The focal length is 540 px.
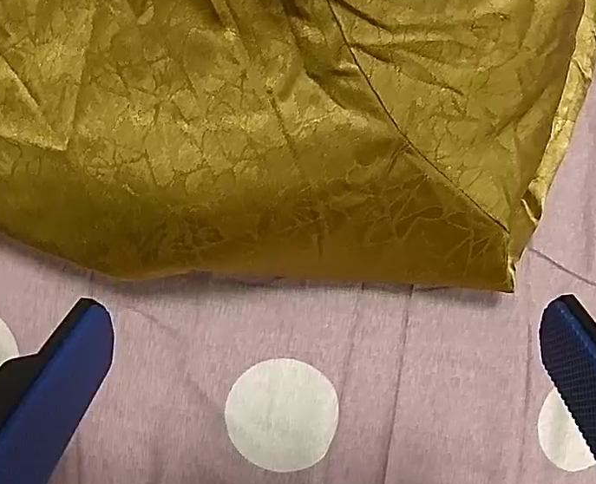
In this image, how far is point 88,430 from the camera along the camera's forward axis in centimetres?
31.9

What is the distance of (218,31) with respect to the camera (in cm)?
23.3

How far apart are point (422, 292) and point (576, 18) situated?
0.643 feet

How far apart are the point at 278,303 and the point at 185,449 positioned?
0.12 meters

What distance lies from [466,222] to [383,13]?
0.402ft

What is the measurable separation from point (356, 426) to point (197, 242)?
0.16 meters

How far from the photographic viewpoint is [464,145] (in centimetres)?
26.1

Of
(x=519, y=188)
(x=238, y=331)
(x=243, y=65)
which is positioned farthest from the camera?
(x=238, y=331)

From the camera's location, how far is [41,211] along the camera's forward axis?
26.9 cm

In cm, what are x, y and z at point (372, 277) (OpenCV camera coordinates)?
(4.4, 2.2, 31.4)

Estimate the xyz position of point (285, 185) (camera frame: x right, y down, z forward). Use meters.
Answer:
(-0.006, -0.028, 0.259)

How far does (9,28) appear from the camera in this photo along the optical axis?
227 millimetres

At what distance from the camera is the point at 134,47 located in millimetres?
232

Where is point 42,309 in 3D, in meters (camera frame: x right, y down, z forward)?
(-0.173, 0.051, 0.331)

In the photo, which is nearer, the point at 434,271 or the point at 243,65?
the point at 243,65

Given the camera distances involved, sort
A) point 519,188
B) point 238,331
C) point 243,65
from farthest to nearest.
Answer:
1. point 238,331
2. point 519,188
3. point 243,65

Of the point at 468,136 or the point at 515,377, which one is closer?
the point at 468,136

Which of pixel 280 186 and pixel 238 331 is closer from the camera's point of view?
pixel 280 186

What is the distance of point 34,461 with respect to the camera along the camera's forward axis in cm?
8.1

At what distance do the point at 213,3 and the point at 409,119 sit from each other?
10.9 centimetres

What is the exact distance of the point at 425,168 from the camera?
263 millimetres

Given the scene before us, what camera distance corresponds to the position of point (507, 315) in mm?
338

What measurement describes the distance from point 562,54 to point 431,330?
19.1 cm
